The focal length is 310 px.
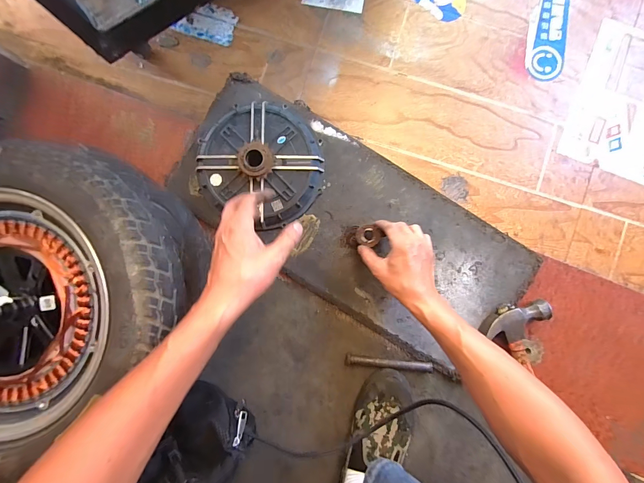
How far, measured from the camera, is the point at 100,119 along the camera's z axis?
0.538 metres

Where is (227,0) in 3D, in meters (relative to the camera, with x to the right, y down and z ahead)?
(-0.178, -0.454, 0.585)

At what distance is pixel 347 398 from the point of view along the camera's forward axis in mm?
546

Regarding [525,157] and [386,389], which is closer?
[386,389]

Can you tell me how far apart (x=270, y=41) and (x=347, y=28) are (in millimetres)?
147

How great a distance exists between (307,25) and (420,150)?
321 millimetres

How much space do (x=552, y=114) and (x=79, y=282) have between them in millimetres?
803

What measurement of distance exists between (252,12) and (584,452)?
79.4cm

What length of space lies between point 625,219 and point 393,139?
46.9 cm

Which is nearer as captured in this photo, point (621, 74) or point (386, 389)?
point (386, 389)

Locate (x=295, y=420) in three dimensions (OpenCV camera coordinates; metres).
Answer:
(-0.046, 0.312, 0.541)

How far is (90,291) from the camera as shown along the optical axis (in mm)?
329

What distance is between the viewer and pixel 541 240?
61.1 cm

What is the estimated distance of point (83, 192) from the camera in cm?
30.8

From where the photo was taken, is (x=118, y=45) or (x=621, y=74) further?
(x=621, y=74)

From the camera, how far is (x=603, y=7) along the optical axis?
1.842 ft

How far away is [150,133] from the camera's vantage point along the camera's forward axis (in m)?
0.538

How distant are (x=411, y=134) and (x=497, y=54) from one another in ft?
0.711

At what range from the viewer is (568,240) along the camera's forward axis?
60.7 cm

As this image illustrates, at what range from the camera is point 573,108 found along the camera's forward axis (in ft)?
1.945

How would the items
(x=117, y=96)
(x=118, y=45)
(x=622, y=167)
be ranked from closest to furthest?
(x=118, y=45)
(x=117, y=96)
(x=622, y=167)

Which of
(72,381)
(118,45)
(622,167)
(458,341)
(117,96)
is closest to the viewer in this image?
(72,381)

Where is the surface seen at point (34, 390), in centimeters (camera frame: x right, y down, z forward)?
(-30.7, 15.9, 33.2)
